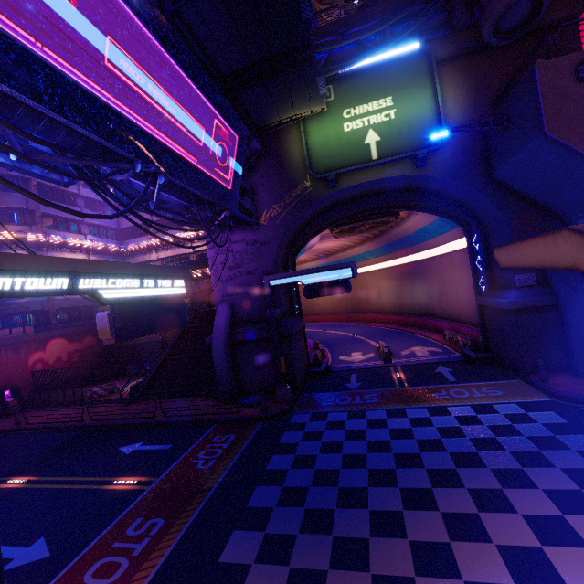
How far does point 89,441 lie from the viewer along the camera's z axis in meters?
15.7

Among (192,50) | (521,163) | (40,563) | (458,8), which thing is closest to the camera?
(40,563)

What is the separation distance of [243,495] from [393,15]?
23169 millimetres

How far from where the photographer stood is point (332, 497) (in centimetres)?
879

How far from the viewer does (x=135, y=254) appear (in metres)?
37.2

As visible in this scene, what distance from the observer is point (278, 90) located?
13945 millimetres

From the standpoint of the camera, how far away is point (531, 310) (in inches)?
605

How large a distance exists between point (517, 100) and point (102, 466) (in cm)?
2398

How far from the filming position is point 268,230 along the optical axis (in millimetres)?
19037

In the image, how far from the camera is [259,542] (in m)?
7.57

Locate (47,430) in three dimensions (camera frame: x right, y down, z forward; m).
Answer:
(-15.43, 8.72, 18.47)

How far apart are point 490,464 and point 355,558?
5387mm

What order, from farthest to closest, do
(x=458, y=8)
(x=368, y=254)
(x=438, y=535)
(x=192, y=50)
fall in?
1. (x=368, y=254)
2. (x=458, y=8)
3. (x=192, y=50)
4. (x=438, y=535)

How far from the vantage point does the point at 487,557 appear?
6291mm

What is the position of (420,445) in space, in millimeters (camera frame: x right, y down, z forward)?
(4728, 5640, 10761)

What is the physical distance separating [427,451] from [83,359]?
1279 inches

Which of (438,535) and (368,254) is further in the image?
(368,254)

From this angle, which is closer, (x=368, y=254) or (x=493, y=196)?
(x=493, y=196)

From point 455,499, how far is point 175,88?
1511cm

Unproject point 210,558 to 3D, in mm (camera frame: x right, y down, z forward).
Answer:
(-2032, 6655, 7299)

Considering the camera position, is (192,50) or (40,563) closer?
(40,563)

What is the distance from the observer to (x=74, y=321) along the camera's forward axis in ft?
99.1

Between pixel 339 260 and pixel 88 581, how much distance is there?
43.8m
